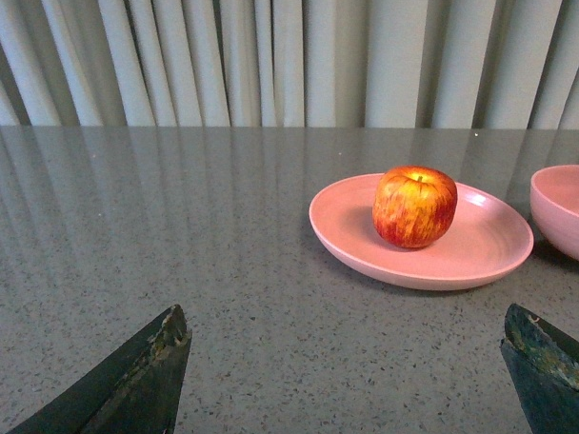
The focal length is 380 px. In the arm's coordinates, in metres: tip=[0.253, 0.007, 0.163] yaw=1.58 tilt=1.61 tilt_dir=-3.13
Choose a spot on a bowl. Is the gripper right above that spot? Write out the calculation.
Bowl: pixel (569, 193)
Spot straight below the gripper: below the image
Error right in the image ~ 0.260 m
Error up in the image ~ 0.273 m
Image right, in the arm's axes = (cos(yaw), sin(yaw)) = (cos(1.58), sin(1.58)) = (-0.009, 1.000)
Image up, in the arm's axes = (-sin(yaw), cos(yaw)) = (-1.000, -0.009)
Move = error right * image right + error up * image up = 0.260 * (-0.009, 1.000) + 0.273 * (-1.000, -0.009) = (-0.275, 0.258) m
Target = tip + move = (0.253, 0.007) + (-0.275, 0.258) = (-0.022, 0.265) m
Distance to move = sqrt((-0.275)**2 + 0.258**2) = 0.377 m
Lined up (within 0.02 m)? 0.377 >= 0.02, so no
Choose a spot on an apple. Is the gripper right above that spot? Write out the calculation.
Apple: pixel (415, 196)
Spot straight below the gripper: below the image
Error right in the image ~ 0.079 m
Error up in the image ~ 0.198 m
Image right, in the arm's axes = (cos(yaw), sin(yaw)) = (cos(1.58), sin(1.58)) = (-0.009, 1.000)
Image up, in the arm's axes = (-sin(yaw), cos(yaw)) = (-1.000, -0.009)
Move = error right * image right + error up * image up = 0.079 * (-0.009, 1.000) + 0.198 * (-1.000, -0.009) = (-0.199, 0.077) m
Target = tip + move = (0.253, 0.007) + (-0.199, 0.077) = (0.054, 0.084) m
Distance to move = sqrt((-0.199)**2 + 0.077**2) = 0.213 m
Lined up (within 0.02 m)? 0.213 >= 0.02, so no
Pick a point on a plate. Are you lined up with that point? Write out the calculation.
Plate: pixel (488, 241)
Spot straight below the gripper: below the image
Error right in the image ~ 0.160 m
Error up in the image ~ 0.222 m
Image right, in the arm's axes = (cos(yaw), sin(yaw)) = (cos(1.58), sin(1.58)) = (-0.009, 1.000)
Image up, in the arm's axes = (-sin(yaw), cos(yaw)) = (-1.000, -0.009)
Move = error right * image right + error up * image up = 0.160 * (-0.009, 1.000) + 0.222 * (-1.000, -0.009) = (-0.223, 0.158) m
Target = tip + move = (0.253, 0.007) + (-0.223, 0.158) = (0.030, 0.165) m
Distance to move = sqrt((-0.223)**2 + 0.158**2) = 0.273 m
Lined up (within 0.02 m)? 0.273 >= 0.02, so no
